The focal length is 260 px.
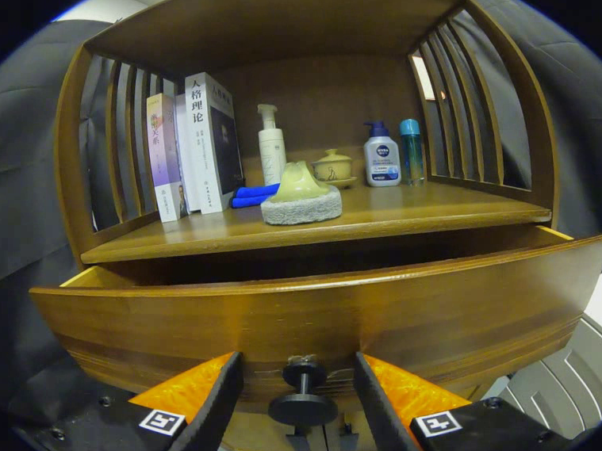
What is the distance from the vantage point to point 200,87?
331 mm

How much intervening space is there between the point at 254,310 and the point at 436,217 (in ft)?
0.538

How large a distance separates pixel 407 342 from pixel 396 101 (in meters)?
0.548

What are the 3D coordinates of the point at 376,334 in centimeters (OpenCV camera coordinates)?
(4.1, 6.7, 12.4)

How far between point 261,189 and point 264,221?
144 mm

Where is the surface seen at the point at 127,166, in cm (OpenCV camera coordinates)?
(-27.8, -11.8, 34.3)

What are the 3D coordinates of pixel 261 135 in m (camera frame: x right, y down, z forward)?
(-0.069, -0.181, 0.428)

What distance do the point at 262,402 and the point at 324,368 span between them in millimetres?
65

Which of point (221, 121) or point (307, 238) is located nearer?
point (307, 238)

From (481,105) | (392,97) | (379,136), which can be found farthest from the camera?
(392,97)

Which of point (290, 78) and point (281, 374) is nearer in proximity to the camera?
point (281, 374)

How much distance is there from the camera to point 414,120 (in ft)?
1.328

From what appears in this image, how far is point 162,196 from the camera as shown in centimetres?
35.2

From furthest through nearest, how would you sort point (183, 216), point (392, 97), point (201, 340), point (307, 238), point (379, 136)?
point (392, 97), point (379, 136), point (183, 216), point (307, 238), point (201, 340)

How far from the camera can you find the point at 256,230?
21.9cm

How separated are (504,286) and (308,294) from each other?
117 millimetres

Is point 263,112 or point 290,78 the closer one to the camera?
point 263,112

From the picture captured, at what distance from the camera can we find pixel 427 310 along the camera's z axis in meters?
0.120

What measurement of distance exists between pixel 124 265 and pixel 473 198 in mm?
442

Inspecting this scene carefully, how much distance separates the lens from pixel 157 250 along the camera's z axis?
214 millimetres

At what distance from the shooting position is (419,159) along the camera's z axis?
427 mm

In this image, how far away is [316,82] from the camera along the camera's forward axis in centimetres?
48.6

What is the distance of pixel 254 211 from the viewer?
0.329 m
